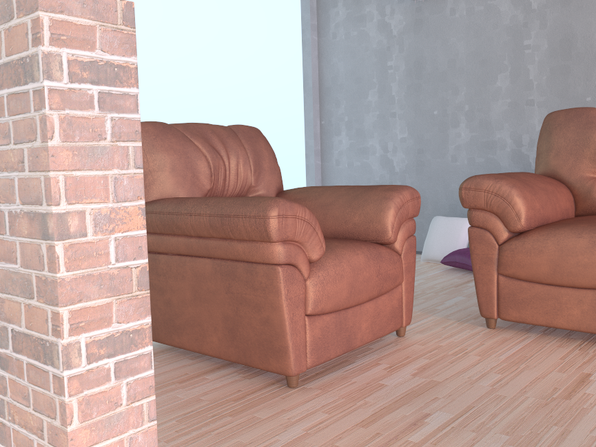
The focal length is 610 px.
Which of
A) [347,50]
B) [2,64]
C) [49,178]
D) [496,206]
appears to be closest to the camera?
[49,178]

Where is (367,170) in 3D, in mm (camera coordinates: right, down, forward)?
(566, -429, 4985)

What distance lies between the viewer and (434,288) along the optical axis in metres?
3.47

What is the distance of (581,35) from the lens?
3868mm

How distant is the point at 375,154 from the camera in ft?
16.1

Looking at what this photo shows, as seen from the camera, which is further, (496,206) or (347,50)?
(347,50)

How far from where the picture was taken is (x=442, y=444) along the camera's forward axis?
1.58m

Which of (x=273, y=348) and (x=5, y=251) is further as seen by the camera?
(x=273, y=348)

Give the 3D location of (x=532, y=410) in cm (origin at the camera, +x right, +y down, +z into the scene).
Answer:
(67, 54, 177)

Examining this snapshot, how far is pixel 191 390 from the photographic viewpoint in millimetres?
1997

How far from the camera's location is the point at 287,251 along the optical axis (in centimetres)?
190

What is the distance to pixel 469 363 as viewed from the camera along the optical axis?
2.20m

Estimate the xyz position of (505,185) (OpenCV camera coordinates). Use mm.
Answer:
(844, -156, 2507)

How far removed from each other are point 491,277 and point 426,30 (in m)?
2.58

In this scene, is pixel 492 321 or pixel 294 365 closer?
pixel 294 365

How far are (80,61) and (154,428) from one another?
29.6 inches

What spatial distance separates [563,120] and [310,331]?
189cm

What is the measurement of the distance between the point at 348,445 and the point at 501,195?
1338 mm

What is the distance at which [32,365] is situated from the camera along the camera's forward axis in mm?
1191

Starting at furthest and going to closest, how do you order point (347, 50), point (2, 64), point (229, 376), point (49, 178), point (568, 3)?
point (347, 50) → point (568, 3) → point (229, 376) → point (2, 64) → point (49, 178)

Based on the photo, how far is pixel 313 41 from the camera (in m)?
5.14

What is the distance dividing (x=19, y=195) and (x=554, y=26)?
3760 mm

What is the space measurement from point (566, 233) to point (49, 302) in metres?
1.95
